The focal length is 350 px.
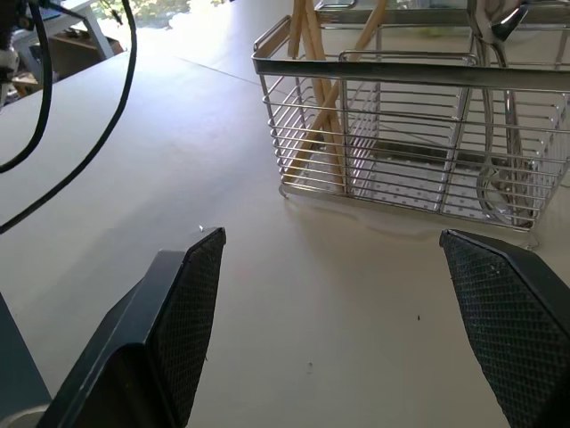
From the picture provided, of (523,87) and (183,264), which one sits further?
(523,87)

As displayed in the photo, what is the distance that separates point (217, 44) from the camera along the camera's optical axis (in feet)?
2.196

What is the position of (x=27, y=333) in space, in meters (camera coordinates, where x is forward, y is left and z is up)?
(0.286, 0.210, -0.098)

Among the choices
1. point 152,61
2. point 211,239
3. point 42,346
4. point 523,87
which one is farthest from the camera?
point 152,61

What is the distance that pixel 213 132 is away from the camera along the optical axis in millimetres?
450

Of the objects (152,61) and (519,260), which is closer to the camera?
(519,260)

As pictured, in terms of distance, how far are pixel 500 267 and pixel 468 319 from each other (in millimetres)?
20

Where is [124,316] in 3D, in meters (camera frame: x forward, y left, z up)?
(0.061, 0.027, -0.018)

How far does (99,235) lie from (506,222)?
0.362 metres

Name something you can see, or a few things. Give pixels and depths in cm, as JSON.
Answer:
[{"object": "basket", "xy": [401, 72], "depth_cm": 19.4}]

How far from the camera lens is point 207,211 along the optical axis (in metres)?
0.346

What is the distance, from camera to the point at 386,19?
243 mm

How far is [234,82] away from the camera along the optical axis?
54.2 centimetres

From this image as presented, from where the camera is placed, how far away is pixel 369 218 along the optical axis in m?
0.300

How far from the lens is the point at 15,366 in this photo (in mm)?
270

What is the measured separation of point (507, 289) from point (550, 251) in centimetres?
22.5

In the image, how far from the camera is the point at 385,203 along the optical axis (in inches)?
11.86

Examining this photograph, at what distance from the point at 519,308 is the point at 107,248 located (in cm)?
34.3
